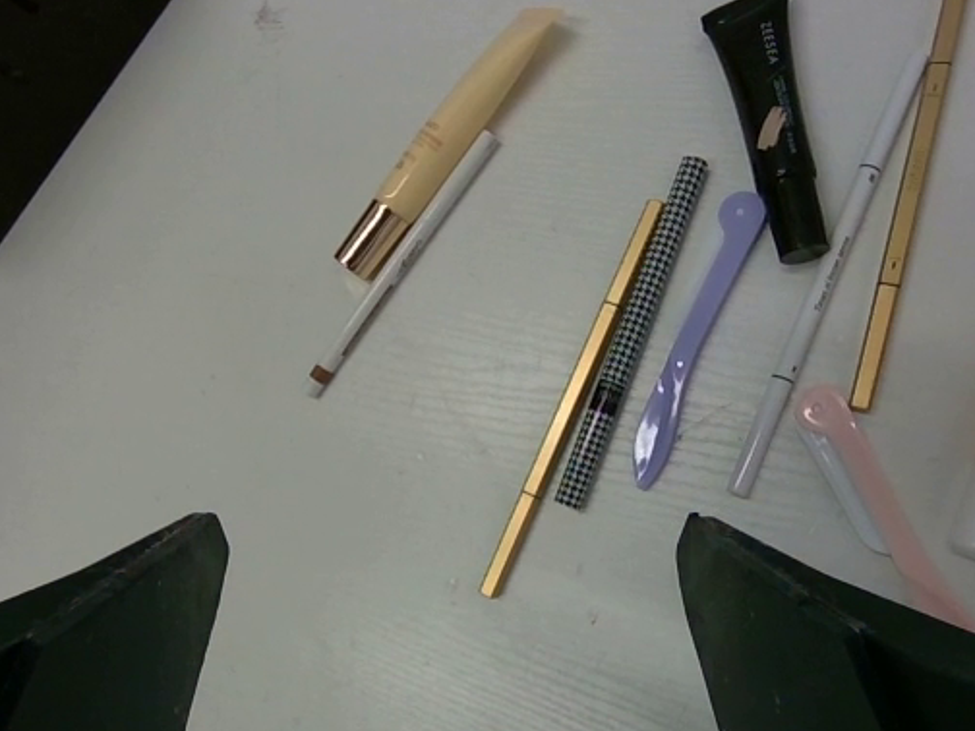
What distance lies between the checkered pencil at [631, 331] and the tips of the gripper, in centimeters? Format: JSON

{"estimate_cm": 13.8}

What distance lies between the gold pencil at [579, 401] and the tips of the gripper, in centimeters? Format: JSON

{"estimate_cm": 13.1}

What distance lies between the thin white brush at [405, 263] and the tips of the gripper, in centimeters? Format: JSON

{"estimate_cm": 17.6}

What distance lies between the white pencil at [830, 254] and the tips of the gripper, in centimeters? Format: JSON

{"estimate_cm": 17.3}

What distance lies between the beige stick at [453, 128] and the tips of the gripper, in centimeters? Format: JSON

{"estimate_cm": 19.4}

What distance lies between the black tube at [763, 107] and the tips of the gripper, in centimeters? Format: JSON

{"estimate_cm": 18.8}

Does the lilac spatula at [685, 341] lie left or right of the jaws? Format: JSON

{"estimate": "right"}

Along the direction of approach, how far does the lilac spatula at [685, 341] lie ahead of the tips, in centimeters? Format: JSON

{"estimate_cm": 10.8}

